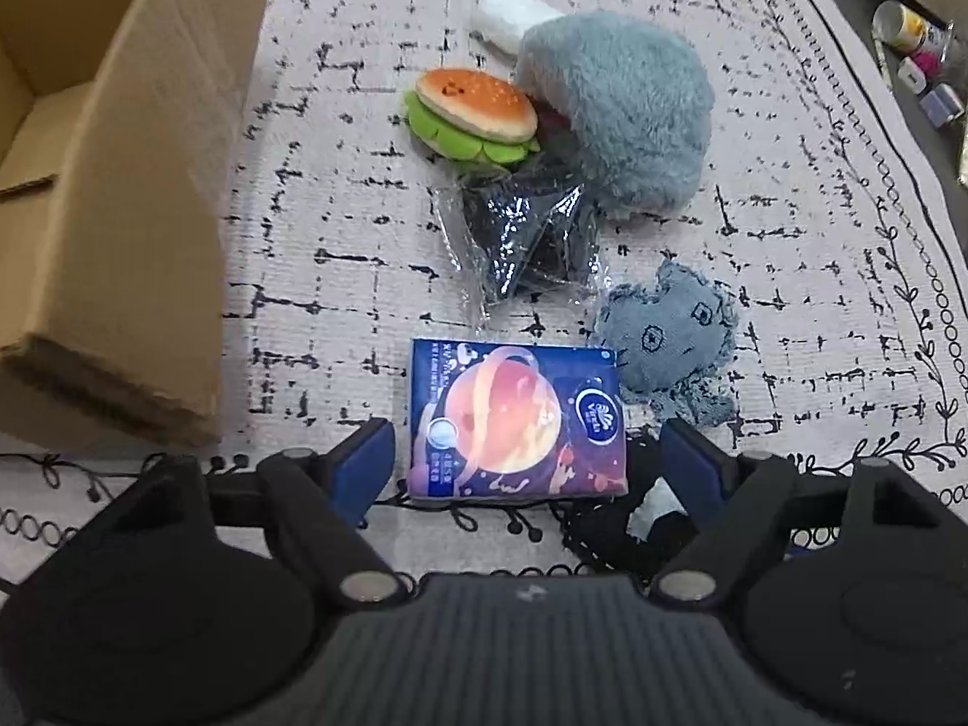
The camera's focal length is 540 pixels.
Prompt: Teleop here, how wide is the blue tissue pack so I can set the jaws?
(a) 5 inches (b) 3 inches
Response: b

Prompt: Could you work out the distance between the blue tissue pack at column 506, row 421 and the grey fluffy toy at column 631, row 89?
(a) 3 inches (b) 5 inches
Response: b

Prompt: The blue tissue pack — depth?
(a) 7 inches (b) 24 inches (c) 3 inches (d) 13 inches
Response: a

